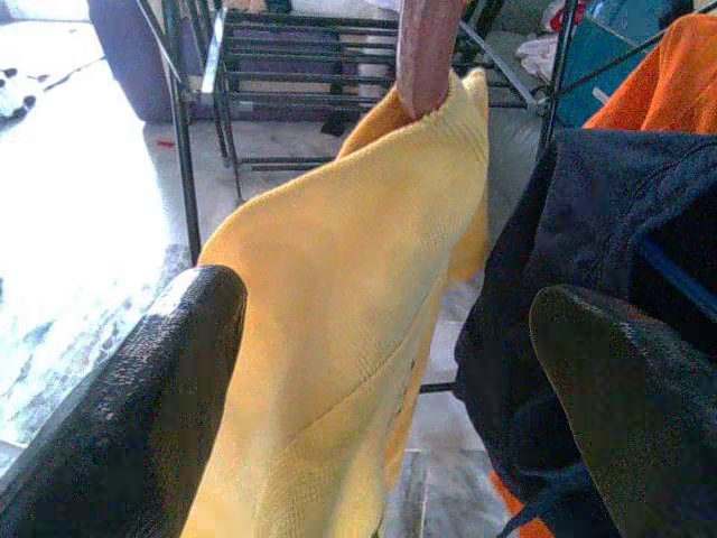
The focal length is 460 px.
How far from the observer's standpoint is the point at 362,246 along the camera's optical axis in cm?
11.4

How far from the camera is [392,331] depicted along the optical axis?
0.397ft

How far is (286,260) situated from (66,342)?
0.923 m

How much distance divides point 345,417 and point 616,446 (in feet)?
0.209

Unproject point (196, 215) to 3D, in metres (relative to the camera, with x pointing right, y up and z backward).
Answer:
(-0.247, 0.076, -0.681)

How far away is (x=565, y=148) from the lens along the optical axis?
33.6 centimetres

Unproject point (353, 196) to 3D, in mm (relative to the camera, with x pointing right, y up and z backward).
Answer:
(-2, 17, -109)

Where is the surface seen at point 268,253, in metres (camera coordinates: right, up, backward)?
(-0.022, 0.003, -0.109)

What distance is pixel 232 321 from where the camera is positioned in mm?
91

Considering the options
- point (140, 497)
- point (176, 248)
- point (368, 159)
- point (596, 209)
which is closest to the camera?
point (140, 497)

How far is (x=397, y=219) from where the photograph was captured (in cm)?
11.5

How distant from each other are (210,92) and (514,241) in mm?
518

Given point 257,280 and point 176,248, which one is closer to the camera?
point 257,280

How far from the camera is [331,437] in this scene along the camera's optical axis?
0.116 meters

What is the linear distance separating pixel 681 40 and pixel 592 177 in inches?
4.51

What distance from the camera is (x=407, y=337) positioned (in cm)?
12.7

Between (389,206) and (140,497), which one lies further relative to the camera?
(389,206)

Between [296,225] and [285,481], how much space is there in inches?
2.54

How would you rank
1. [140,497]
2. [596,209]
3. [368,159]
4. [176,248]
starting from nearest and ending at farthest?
[140,497] < [368,159] < [596,209] < [176,248]

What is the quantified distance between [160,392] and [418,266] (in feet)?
0.244

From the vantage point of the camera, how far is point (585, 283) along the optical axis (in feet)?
0.972

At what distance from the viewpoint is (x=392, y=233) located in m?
0.115
